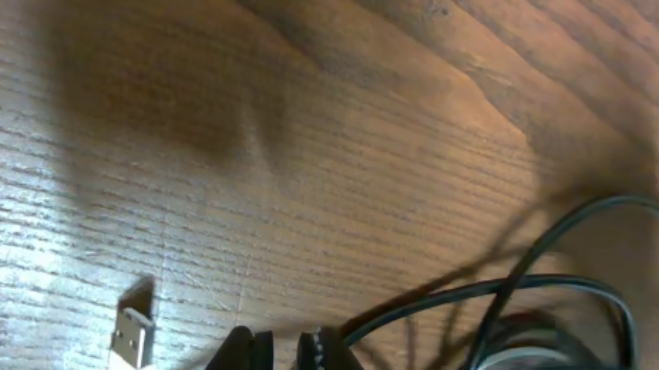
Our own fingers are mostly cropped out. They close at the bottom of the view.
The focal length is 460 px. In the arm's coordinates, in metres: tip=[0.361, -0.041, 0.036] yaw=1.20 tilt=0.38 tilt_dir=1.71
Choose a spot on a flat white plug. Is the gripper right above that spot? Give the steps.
Flat white plug: at (128, 336)
Going straight down, the gripper lands at: (231, 263)
Offset right in the picture ≈ -0.031 m
Offset up in the picture ≈ -0.021 m
Picture right, in the arm's axes = (cos(yaw), sin(yaw)) = (cos(1.20), sin(1.20)) = (0.362, 0.932)
Picture up, in the arm's axes = (-sin(yaw), cos(yaw)) = (-0.932, 0.362)
Move = offset right × picture right + offset up × picture up = -0.031 × (0.362, 0.932) + (-0.021) × (-0.932, 0.362) = (0.008, -0.036) m
New position = tip + move = (0.361, -0.041) + (0.008, -0.036) = (0.369, -0.077) m
Distance to move = √(0.008² + (-0.036)²) = 0.037 m
Lined up (within 0.02 m)? 0.037 ≥ 0.02, so no
